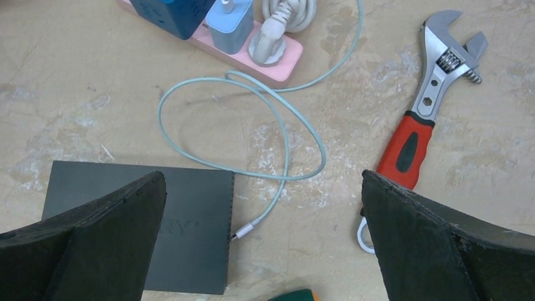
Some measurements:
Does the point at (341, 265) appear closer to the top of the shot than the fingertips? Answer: no
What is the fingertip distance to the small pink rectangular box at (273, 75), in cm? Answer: 16.8
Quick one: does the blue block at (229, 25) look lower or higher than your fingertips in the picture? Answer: higher
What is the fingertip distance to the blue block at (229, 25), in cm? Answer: 16.1
